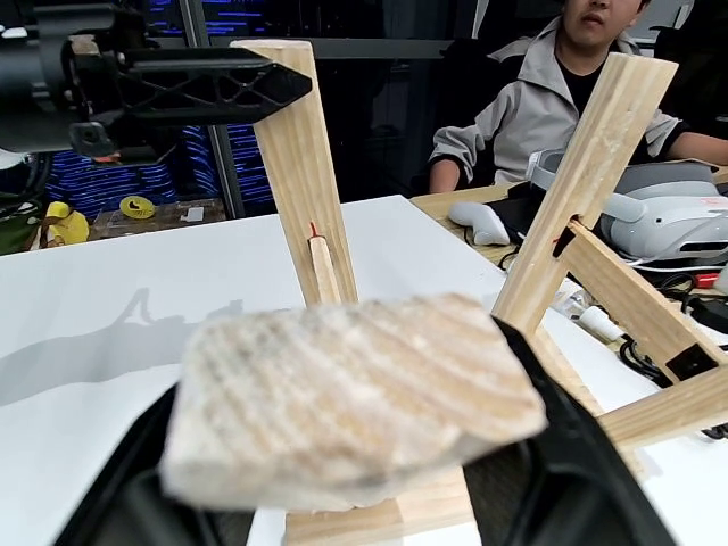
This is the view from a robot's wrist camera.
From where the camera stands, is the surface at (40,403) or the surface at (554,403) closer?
surface at (554,403)

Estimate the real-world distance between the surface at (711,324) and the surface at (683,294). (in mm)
65

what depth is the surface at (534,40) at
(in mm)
874

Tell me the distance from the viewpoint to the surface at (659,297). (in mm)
166

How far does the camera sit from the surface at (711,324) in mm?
358

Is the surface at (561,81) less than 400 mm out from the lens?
no

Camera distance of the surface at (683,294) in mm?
411

